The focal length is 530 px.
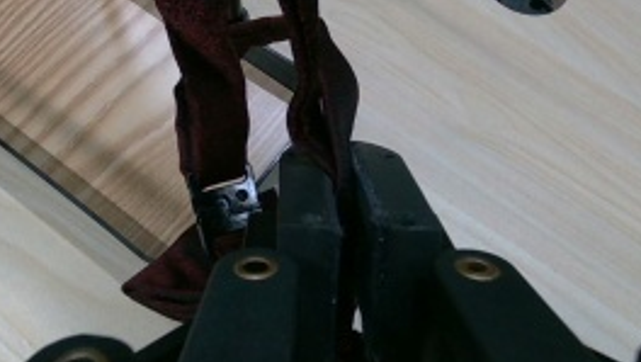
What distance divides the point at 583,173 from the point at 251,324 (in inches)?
9.09

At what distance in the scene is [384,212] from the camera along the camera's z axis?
0.081 metres

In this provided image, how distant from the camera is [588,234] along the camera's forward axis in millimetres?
242

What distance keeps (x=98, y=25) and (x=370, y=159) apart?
0.623ft

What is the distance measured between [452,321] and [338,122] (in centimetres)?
5.0

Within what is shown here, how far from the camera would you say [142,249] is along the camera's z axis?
0.210 m

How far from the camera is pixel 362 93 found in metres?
0.252

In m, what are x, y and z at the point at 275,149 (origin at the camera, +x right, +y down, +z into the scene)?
(-0.020, -0.014, 0.230)

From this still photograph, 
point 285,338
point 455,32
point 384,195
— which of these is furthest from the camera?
point 455,32

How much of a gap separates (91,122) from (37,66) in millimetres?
38

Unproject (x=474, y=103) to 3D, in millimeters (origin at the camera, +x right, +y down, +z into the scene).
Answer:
(74, -38, 257)

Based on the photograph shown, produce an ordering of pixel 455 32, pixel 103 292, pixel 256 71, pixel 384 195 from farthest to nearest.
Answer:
pixel 455 32
pixel 256 71
pixel 103 292
pixel 384 195

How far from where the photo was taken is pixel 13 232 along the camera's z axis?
21.2 centimetres

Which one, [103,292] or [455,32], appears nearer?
[103,292]

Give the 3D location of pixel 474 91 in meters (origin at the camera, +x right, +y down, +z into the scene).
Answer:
(0.075, -0.044, 0.259)

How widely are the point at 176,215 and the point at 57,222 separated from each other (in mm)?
51

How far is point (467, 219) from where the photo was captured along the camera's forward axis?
9.33 inches

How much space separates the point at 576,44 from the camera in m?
0.275

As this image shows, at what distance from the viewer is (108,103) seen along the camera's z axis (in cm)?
22.7

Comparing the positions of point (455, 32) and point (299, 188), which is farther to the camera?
point (455, 32)

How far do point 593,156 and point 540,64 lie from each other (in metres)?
0.052

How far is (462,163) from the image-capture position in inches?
9.67

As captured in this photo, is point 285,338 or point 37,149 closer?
point 285,338
